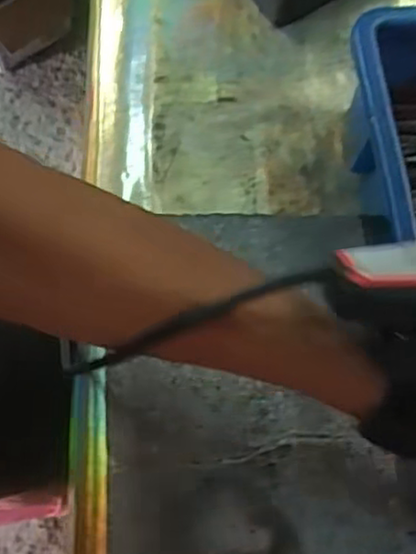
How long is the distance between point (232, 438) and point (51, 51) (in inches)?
34.28

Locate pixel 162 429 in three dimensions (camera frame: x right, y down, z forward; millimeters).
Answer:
(-21, 71, 316)

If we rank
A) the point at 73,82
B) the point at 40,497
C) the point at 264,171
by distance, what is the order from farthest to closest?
the point at 73,82 > the point at 40,497 > the point at 264,171

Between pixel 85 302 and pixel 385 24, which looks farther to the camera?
pixel 385 24

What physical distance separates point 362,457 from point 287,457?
0.04 m

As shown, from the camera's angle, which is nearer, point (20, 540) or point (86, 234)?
point (86, 234)

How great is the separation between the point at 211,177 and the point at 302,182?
2.20 inches

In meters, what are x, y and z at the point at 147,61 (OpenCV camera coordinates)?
(-0.038, -0.137, 0.435)

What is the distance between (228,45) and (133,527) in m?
0.30

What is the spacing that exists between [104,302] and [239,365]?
0.06 metres

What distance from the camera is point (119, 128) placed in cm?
43.3

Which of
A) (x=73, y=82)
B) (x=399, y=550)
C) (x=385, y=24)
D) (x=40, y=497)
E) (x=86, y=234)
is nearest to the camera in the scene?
(x=86, y=234)

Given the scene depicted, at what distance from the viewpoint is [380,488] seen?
315mm

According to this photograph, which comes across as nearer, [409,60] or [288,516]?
[288,516]

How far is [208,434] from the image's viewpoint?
316 millimetres

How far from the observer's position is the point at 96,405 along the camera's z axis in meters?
0.42

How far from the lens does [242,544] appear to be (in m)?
0.28

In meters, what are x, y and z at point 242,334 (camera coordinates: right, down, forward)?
(0.012, 0.020, 0.242)

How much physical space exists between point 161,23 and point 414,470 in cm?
30.9

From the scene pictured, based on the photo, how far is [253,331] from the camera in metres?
0.24

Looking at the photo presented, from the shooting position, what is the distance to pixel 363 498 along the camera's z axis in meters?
0.31

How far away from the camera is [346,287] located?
21.8 cm

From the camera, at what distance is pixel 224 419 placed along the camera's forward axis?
31.8 cm
